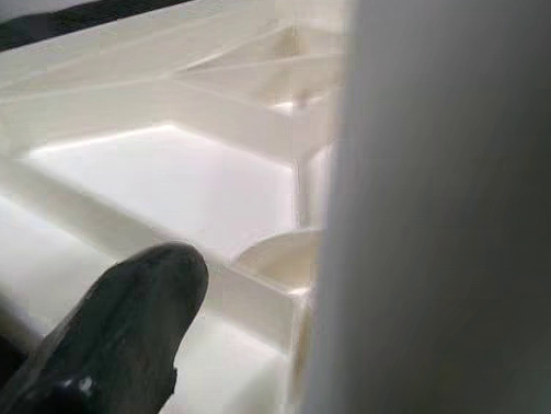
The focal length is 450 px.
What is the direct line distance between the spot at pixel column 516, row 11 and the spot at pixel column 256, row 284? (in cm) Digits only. 9.9
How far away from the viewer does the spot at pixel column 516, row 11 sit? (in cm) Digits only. 4.9
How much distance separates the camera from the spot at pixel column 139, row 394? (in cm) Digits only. 6.8
